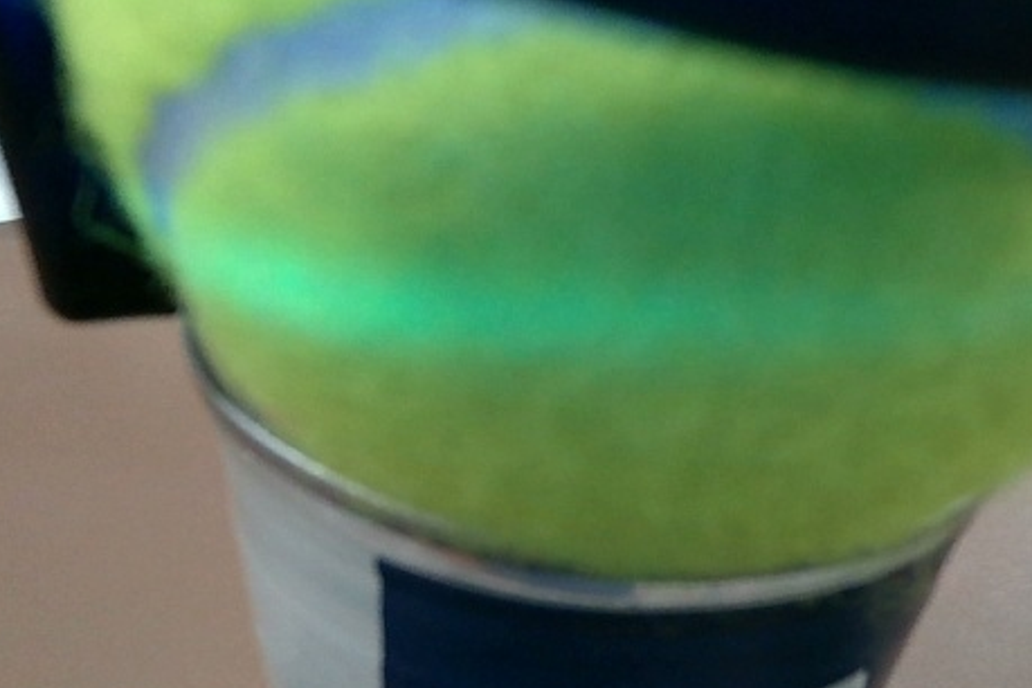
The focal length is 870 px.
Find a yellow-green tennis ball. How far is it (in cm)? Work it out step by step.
Location: (635, 300)
Edge pixels: (574, 567), (678, 35)
Span in the image = sqrt((678 - 574)**2 + (567 - 35)**2) = 542 px
Physical span ~ 3.1 cm
Depth = focal length * physical span / span in the image = 870 * 3.1 / 542 = 5.0 cm
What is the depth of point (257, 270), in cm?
4.9
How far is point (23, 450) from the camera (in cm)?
31.4
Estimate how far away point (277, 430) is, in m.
0.055
